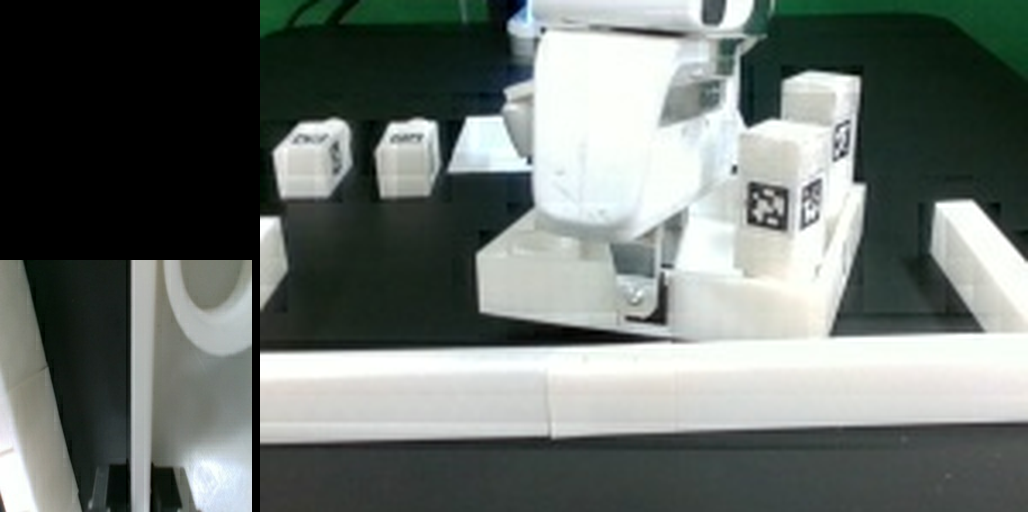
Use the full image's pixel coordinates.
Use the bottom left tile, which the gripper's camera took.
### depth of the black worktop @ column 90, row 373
105mm

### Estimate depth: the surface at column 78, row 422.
112mm

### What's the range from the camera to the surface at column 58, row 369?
109mm

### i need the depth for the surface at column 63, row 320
103mm

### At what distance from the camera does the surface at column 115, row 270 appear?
92mm

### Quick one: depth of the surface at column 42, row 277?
101mm

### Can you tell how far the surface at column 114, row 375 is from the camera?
102mm

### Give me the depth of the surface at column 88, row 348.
102mm

